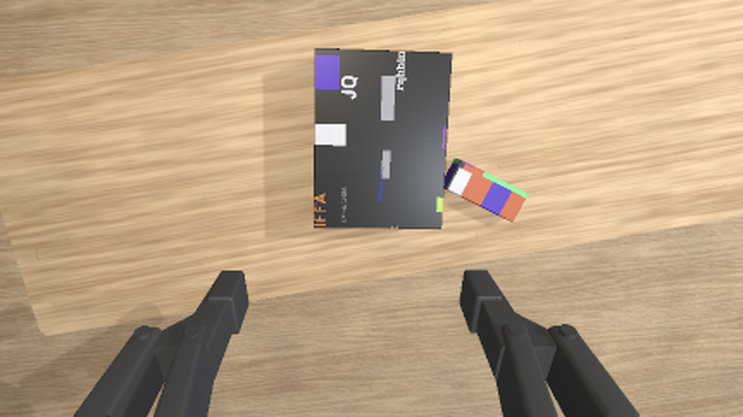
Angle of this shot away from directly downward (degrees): 12
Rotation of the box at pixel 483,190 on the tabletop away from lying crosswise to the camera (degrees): 27
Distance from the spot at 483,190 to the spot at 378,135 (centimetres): 9.9
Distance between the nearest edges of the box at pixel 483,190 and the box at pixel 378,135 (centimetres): 0.8
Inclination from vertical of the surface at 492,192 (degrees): 90
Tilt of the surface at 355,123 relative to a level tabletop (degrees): 0
